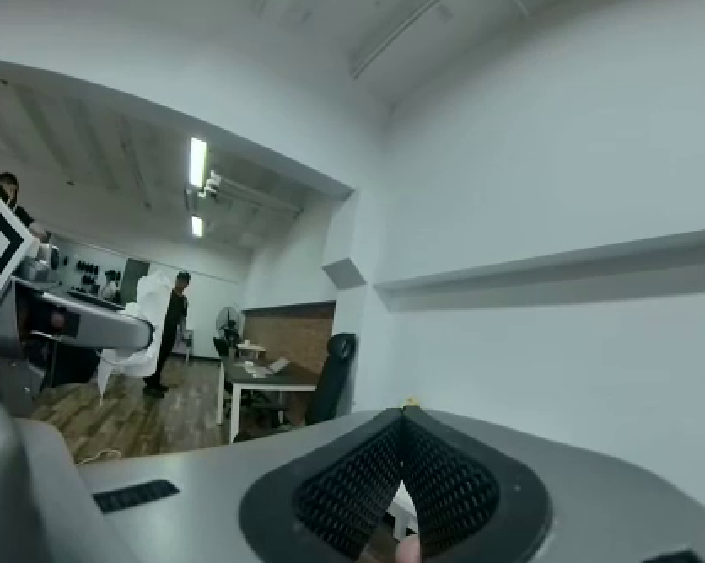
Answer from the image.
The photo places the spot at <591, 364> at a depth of 0.61m.
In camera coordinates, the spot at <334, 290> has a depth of 2.10m.
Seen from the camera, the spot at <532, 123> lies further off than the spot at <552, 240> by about 0.13m.
